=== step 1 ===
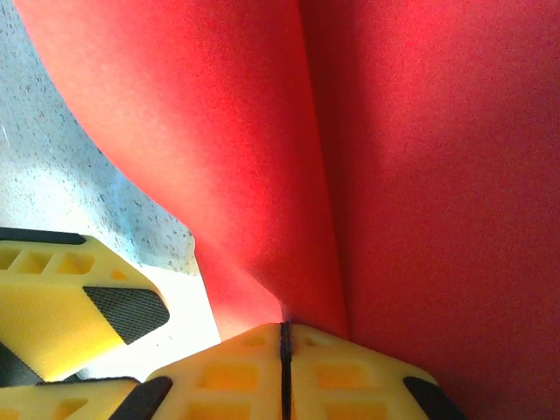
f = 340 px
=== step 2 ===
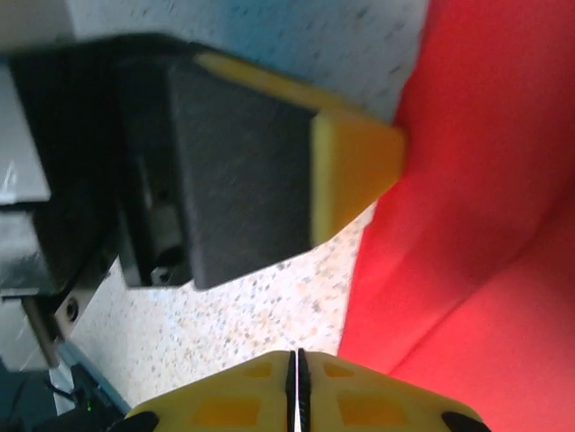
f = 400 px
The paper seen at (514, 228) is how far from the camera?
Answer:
roughly 10.2 centimeters
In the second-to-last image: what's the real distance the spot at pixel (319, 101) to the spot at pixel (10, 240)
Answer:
roughly 11.4 centimeters
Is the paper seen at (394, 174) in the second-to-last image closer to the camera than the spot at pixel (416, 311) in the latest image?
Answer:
yes
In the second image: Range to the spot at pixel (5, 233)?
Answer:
roughly 7.2 centimeters
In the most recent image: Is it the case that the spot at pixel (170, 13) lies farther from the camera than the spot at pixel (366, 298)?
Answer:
yes
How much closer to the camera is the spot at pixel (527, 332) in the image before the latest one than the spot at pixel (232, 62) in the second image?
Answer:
5.8 centimeters
